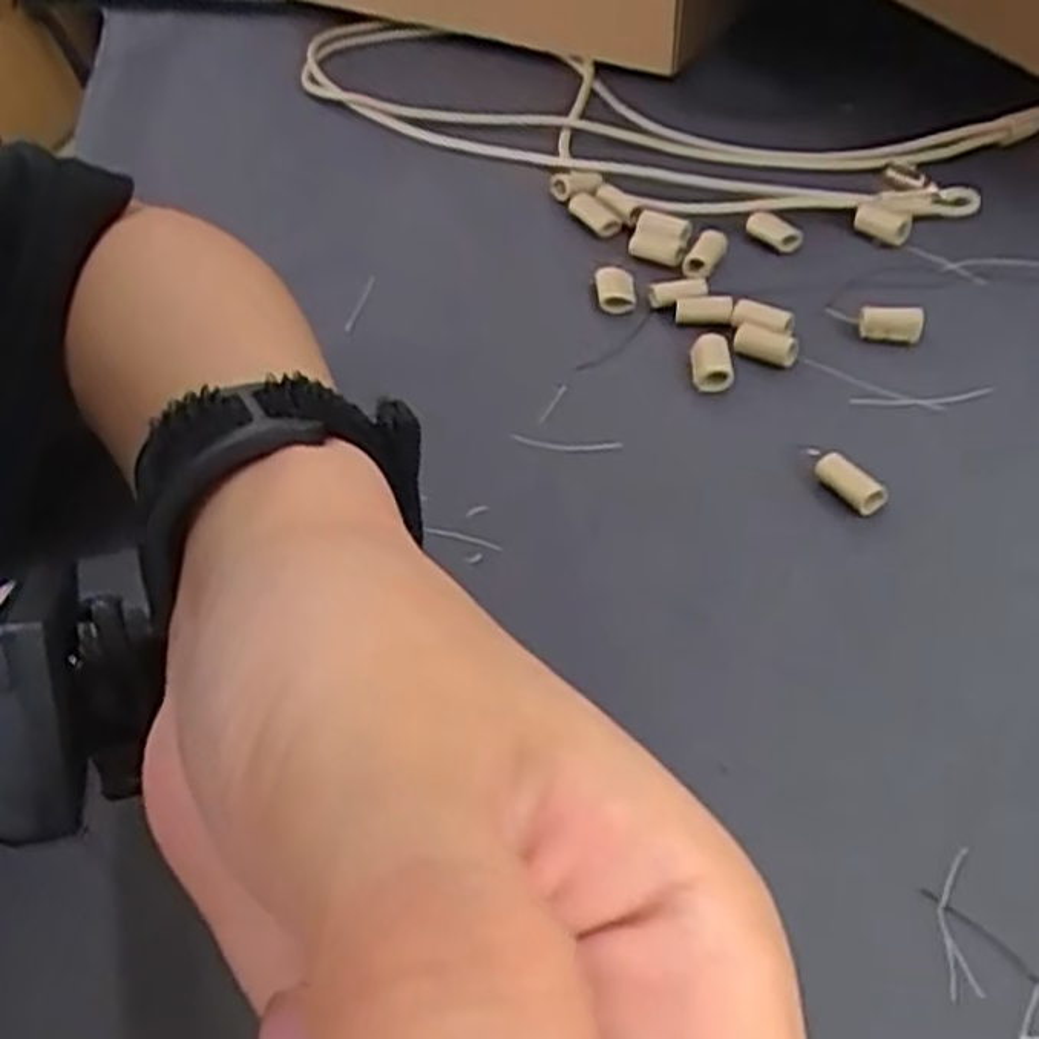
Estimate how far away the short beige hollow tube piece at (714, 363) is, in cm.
35.5
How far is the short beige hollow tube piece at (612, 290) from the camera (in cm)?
39.1
